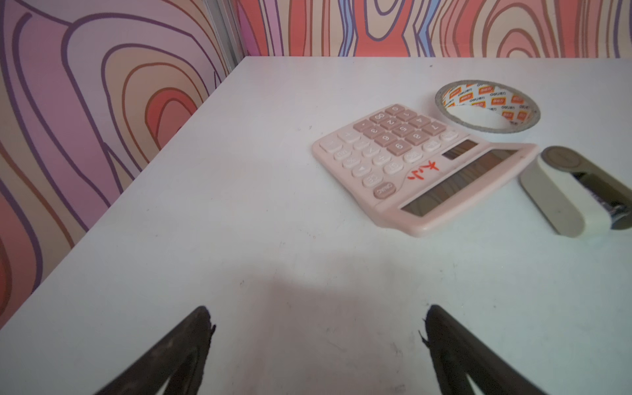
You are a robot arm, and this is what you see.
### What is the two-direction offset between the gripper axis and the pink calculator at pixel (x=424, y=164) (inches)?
It's 3.4 inches right and 1.1 inches up in the gripper's frame.

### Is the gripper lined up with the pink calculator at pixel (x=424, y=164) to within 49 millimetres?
No

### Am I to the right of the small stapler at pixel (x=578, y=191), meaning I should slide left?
No

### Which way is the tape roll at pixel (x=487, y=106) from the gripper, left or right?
right

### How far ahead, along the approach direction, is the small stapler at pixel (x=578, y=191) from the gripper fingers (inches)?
Looks like 3.0 inches.

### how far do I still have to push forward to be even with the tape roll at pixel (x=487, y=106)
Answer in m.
Around 0.203 metres to go.

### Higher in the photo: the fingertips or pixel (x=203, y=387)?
In the photo, the fingertips appear higher than pixel (x=203, y=387).

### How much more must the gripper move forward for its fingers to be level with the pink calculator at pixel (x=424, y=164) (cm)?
10.7 centimetres.

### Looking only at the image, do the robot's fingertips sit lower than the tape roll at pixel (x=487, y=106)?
Yes.

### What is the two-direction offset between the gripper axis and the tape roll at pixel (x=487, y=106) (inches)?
The sideways and vertical offset from the gripper's axis to the tape roll at pixel (x=487, y=106) is 7.7 inches right and 2.3 inches up.

